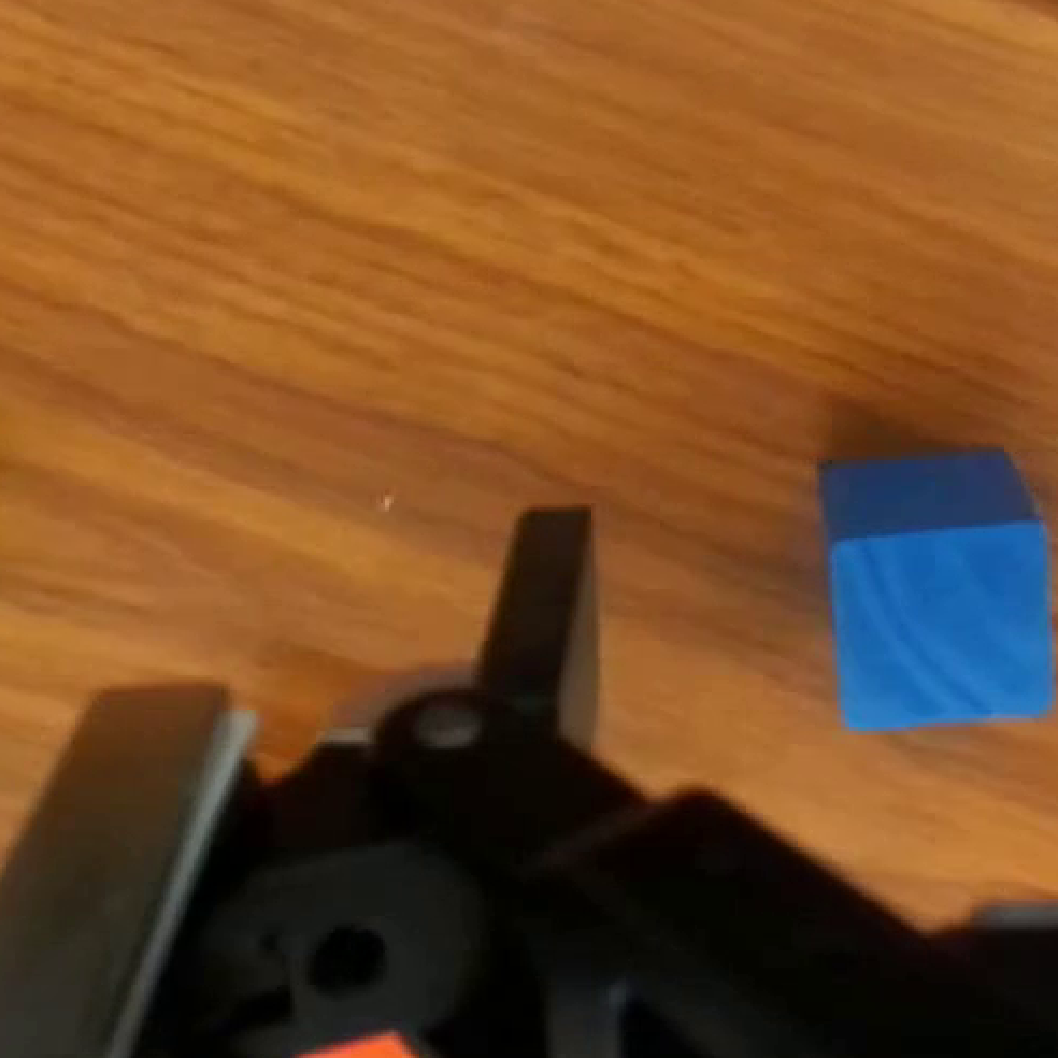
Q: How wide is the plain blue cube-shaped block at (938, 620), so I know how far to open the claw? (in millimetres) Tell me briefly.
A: Close to 29 mm.
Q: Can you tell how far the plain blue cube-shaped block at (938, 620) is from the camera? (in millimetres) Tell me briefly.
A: 211 mm.
